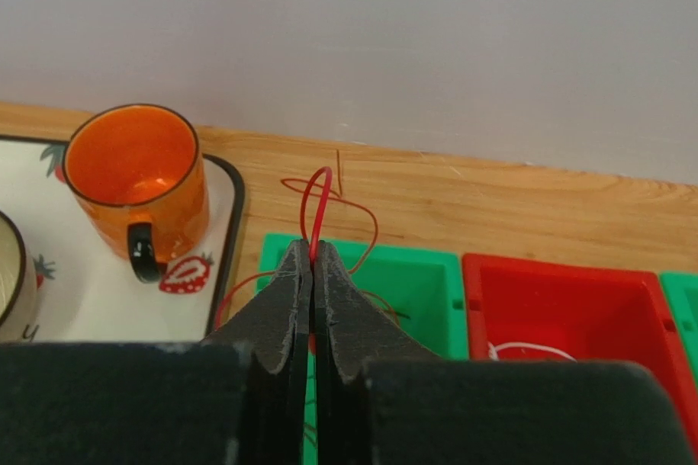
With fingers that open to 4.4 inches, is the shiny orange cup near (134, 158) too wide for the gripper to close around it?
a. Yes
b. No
b
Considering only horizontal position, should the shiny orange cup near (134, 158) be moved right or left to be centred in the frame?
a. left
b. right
b
